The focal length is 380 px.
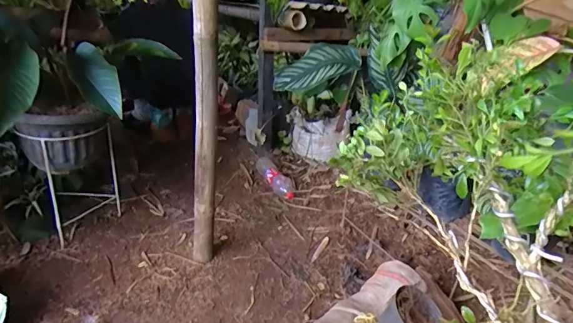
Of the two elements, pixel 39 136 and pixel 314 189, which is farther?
pixel 314 189

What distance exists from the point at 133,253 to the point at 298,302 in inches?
23.98

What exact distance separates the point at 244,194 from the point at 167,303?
745 mm

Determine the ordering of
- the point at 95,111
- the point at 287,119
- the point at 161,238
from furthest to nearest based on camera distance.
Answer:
the point at 287,119 > the point at 161,238 > the point at 95,111

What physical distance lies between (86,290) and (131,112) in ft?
4.388

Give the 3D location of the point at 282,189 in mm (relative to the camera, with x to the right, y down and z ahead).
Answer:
(-19, 132, 1744)

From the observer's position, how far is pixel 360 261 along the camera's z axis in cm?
136.5

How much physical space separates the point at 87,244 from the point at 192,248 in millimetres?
393

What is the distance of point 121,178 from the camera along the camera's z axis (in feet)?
5.523

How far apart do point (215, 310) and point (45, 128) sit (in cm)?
74.8

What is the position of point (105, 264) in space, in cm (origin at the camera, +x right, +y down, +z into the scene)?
(-63.1, 35.8, 130.6)

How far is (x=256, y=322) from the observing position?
3.623ft

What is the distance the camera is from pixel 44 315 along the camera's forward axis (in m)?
1.085

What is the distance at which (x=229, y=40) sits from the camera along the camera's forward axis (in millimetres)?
2751

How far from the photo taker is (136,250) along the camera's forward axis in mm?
1358

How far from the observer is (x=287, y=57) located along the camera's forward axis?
7.140 ft

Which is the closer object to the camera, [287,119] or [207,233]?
[207,233]

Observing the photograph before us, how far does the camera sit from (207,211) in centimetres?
122.6

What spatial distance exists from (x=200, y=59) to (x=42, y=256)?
35.87 inches

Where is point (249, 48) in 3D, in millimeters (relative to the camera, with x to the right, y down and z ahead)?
(-282, -854, 2837)

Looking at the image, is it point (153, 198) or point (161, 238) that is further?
point (153, 198)

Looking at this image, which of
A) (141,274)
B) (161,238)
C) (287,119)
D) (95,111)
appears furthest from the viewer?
(287,119)

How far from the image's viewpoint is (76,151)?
50.50 inches
